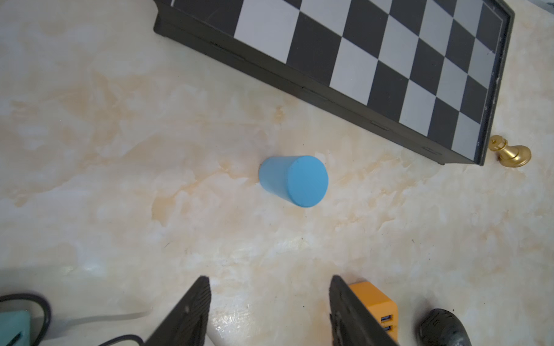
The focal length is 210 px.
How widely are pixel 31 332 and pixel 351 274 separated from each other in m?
0.244

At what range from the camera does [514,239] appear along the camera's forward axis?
0.319m

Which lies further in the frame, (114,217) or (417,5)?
(417,5)

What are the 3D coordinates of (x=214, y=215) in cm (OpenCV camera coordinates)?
(-4.9, 3.1, 16.1)

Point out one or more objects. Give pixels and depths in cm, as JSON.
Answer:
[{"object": "matte sky-blue cylinder", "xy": [293, 180], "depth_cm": 12.1}, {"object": "black-framed chessboard", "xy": [361, 50], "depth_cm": 15.9}]

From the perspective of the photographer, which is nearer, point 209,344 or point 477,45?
point 209,344

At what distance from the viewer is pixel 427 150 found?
219 mm

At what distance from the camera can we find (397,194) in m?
0.231

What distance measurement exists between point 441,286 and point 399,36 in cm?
27.6

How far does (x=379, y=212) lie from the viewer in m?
0.222

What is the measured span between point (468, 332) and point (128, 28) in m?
0.488

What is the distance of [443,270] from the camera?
264 mm

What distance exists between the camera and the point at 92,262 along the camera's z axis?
134 mm

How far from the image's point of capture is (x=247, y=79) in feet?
0.544

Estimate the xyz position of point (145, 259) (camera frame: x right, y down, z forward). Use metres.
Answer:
(-0.095, 0.058, 0.145)

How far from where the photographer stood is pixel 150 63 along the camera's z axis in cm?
14.1

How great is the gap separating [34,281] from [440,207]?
37.4 centimetres

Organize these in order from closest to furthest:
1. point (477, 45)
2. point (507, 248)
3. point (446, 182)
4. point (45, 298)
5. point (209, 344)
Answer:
1. point (45, 298)
2. point (209, 344)
3. point (477, 45)
4. point (446, 182)
5. point (507, 248)
